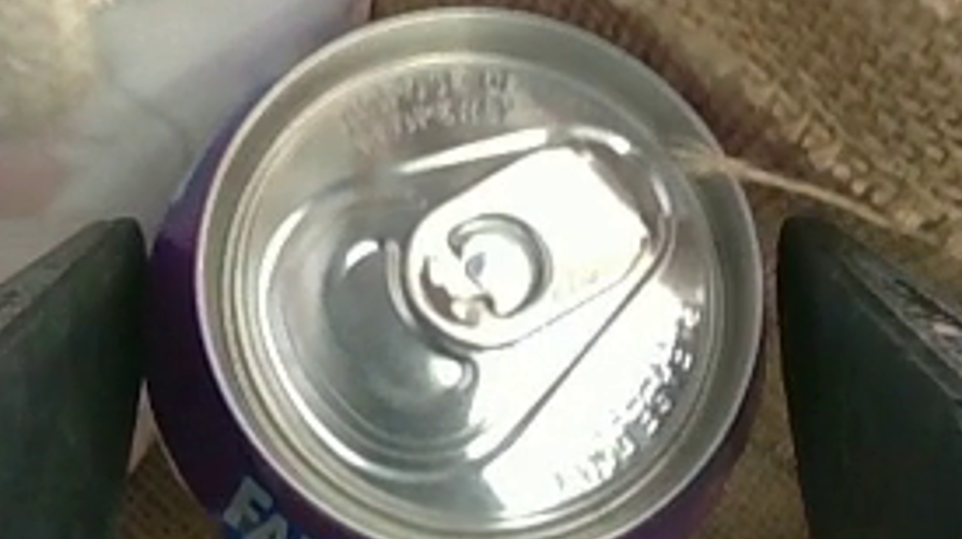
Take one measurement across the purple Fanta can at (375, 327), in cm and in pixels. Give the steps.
Physical size: about 5.6 cm
Edges: (159, 327), (760, 327)
Apparent size = 760 - 159 = 601 px
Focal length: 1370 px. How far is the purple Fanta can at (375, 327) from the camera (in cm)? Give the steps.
Distance from the camera = focal length * physical size / apparent size = 1370 * 5.6 / 601 = 12.8 cm
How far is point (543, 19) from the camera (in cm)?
13.3
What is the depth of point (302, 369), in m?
0.122
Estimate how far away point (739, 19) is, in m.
0.120
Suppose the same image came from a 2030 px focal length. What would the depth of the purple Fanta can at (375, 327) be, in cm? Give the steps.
Distance from the camera = focal length * physical size / apparent size = 2030 * 5.6 / 601 = 18.9 cm
